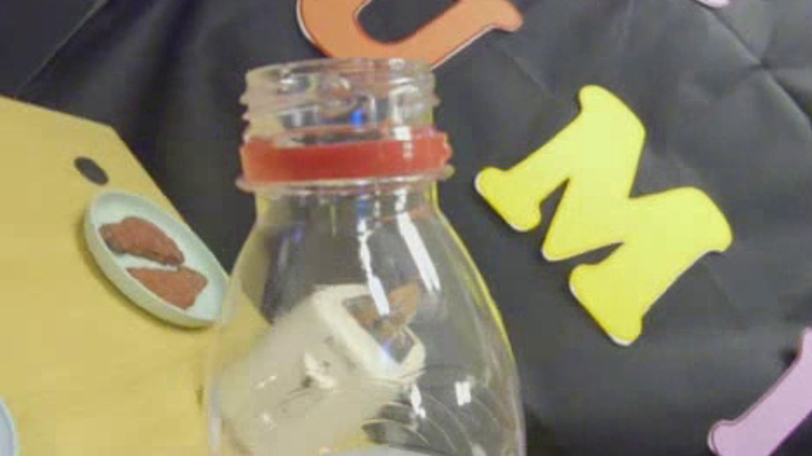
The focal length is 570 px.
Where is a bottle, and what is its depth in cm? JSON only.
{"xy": [365, 403], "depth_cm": 8.5}
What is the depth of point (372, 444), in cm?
8.6
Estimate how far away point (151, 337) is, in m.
0.566
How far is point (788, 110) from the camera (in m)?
0.743
